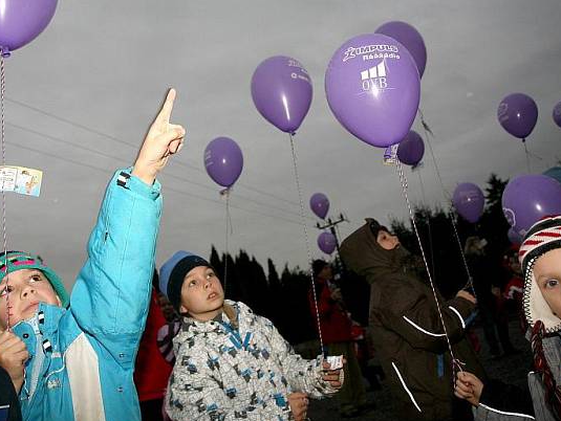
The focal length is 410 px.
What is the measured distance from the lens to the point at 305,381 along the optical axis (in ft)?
8.47

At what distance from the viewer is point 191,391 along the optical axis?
2194 millimetres

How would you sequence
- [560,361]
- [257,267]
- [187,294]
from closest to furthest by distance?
[560,361], [187,294], [257,267]

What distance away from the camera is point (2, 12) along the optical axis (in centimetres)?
251

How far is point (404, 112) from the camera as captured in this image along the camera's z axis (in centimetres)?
330

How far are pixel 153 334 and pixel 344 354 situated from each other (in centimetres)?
372

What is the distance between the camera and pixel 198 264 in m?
2.80

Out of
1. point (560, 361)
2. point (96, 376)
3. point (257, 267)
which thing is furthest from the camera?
point (257, 267)

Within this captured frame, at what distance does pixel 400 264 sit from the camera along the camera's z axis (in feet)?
11.5

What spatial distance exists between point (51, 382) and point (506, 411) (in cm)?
209

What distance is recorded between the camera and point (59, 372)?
5.16ft

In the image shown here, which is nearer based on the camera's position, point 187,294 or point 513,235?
point 187,294

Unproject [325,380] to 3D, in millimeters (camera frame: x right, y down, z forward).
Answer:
(259, 998, 2519)

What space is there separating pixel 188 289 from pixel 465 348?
2075 millimetres

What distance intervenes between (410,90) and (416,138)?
4646 mm

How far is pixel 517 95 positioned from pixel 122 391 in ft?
28.1

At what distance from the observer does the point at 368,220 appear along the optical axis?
143 inches

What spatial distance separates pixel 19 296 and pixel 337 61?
2.85 meters

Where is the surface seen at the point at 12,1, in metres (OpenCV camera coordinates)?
(-1.79, -1.39, 2.51)

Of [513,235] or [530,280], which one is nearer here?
[530,280]

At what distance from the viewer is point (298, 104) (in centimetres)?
479

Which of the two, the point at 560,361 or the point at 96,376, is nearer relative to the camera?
the point at 96,376

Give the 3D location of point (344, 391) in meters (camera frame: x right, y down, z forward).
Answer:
(0.96, 2.74, 6.56)
